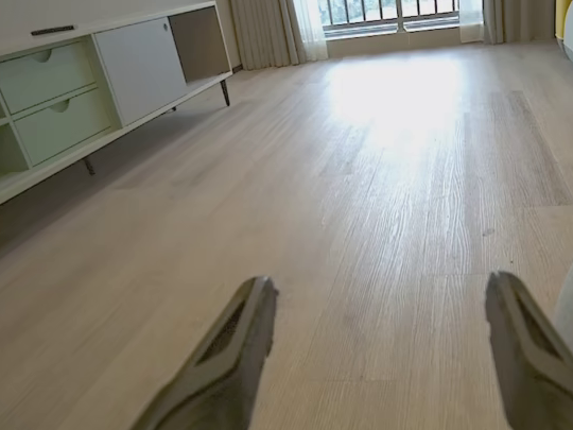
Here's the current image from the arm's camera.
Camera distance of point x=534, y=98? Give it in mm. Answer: 1927 mm
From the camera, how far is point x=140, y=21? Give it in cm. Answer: 200.7 cm
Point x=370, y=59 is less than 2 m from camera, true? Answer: no
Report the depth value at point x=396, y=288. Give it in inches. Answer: 39.3 in
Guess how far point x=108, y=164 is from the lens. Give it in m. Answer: 2.182 m
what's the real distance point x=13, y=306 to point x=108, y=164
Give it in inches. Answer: 39.0 in
